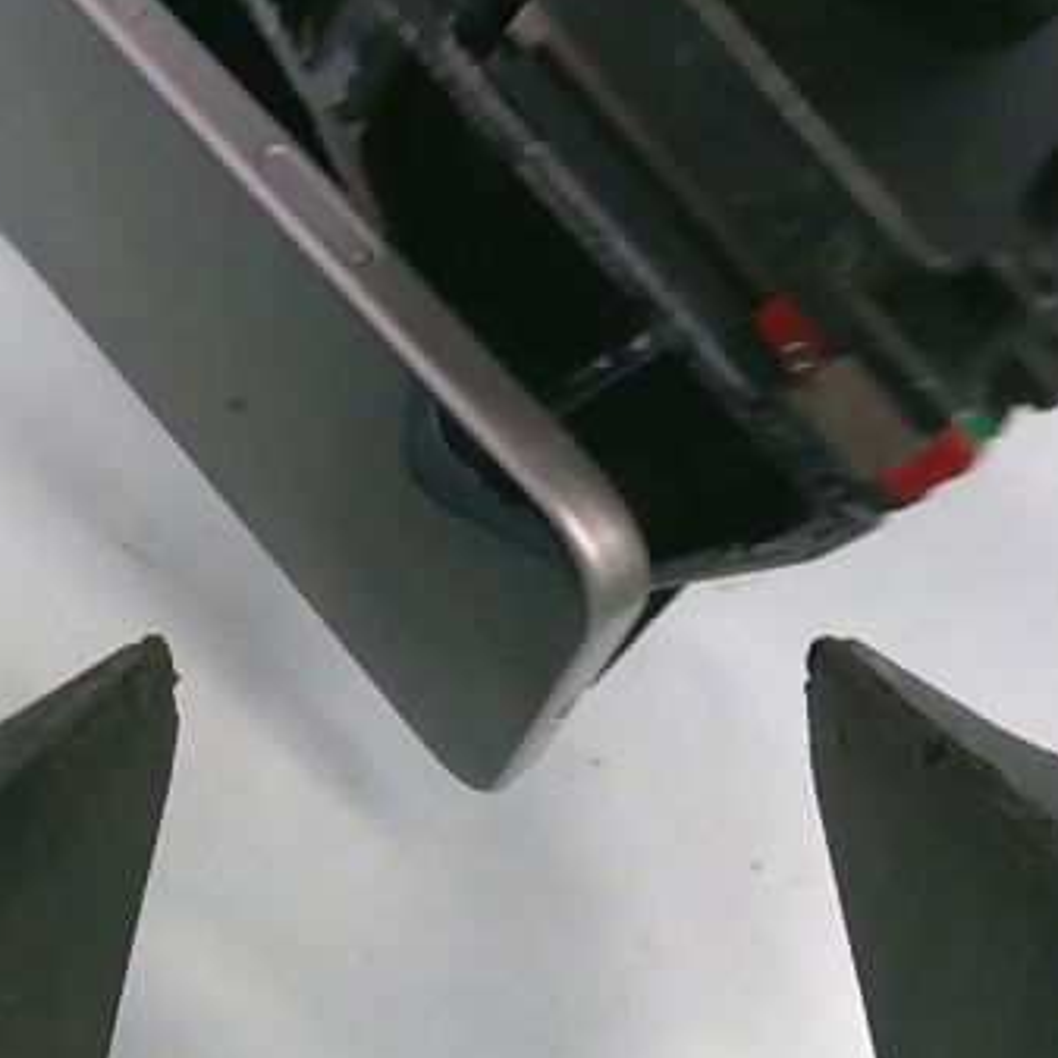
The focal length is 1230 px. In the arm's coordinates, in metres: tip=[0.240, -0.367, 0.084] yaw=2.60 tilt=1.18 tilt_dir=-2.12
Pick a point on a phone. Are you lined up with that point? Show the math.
Phone: at (221, 299)
Where the gripper would land if lowered vertically: (495, 672)
Offset right in the picture: about -0.031 m
Offset up in the picture: about 0.040 m
Picture right, in the arm's axes = (cos(yaw), sin(yaw)) = (cos(2.60), sin(2.60)) = (-0.857, 0.516)
Picture up, in the arm's axes = (-sin(yaw), cos(yaw)) = (-0.516, -0.857)
Move = offset right * picture right + offset up * picture up = -0.031 * (-0.857, 0.516) + 0.040 * (-0.516, -0.857) = (0.006, -0.050) m
New position = tip + move = (0.240, -0.367) + (0.006, -0.050) = (0.246, -0.417) m
Distance to move = sqrt(0.006^2 + (-0.050)^2) = 0.050 m
Lined up (within 0.02 m)? 0.050 >= 0.02, so no
